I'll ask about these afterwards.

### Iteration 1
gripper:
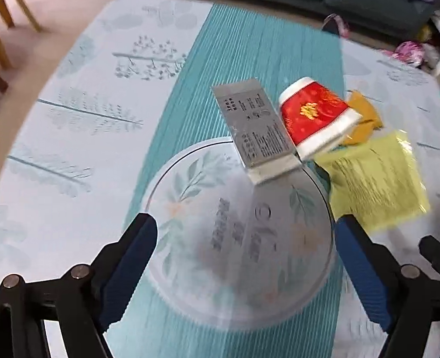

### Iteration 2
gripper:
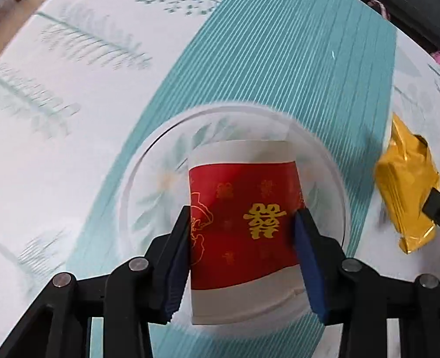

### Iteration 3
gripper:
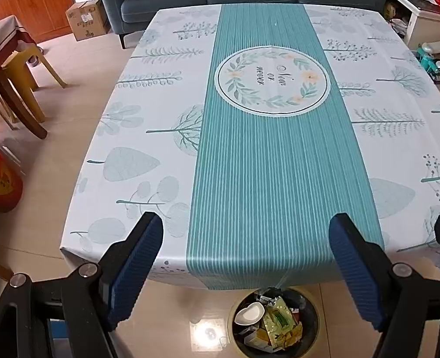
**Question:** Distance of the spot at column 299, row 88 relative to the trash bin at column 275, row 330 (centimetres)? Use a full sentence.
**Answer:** The estimated distance from the spot at column 299, row 88 to the trash bin at column 275, row 330 is 63.2 centimeters.

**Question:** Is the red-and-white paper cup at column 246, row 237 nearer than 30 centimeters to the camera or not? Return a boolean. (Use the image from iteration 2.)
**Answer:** true

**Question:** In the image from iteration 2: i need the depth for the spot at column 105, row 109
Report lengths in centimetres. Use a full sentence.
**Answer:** The camera is separated from the spot at column 105, row 109 by 17.9 centimeters.

